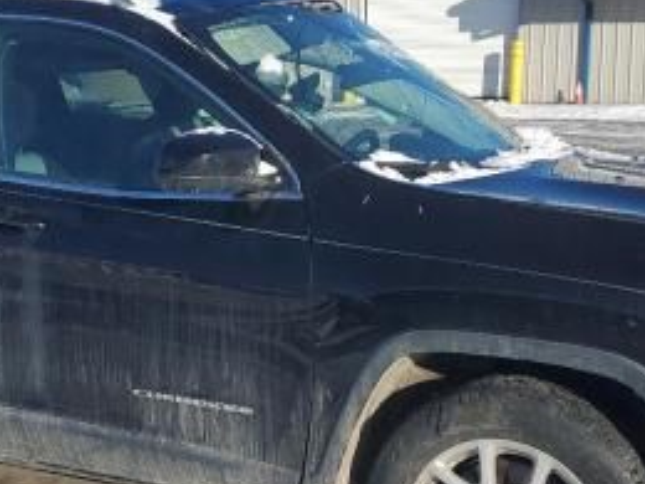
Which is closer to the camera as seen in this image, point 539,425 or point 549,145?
point 539,425

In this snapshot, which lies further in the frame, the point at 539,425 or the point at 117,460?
the point at 117,460

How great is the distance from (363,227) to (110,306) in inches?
32.7

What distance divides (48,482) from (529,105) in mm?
24744

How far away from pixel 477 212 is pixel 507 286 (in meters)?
0.24

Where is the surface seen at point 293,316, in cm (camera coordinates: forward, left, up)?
(334, 8, -21)

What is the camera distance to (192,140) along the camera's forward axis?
10.9ft

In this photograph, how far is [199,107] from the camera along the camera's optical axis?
3589mm

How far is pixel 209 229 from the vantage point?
3446mm

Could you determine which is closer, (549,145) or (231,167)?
(231,167)

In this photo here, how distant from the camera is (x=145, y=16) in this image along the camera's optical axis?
3716 mm

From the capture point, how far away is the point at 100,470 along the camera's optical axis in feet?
12.2

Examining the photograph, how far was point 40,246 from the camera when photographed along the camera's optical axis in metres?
3.64

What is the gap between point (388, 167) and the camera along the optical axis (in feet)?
11.3

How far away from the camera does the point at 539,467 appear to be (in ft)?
10.3

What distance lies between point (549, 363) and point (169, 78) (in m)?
1.43

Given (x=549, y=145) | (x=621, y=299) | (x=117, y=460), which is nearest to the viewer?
(x=621, y=299)

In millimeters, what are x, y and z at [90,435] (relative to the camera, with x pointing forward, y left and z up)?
(3676, 721, -602)

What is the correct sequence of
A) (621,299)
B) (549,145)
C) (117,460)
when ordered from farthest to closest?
(549,145) → (117,460) → (621,299)

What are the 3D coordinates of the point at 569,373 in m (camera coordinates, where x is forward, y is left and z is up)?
(3.22, -0.66, -0.36)

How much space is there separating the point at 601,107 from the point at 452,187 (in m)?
24.8

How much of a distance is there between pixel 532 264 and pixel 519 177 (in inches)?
20.9

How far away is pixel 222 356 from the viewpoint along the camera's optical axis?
11.3ft
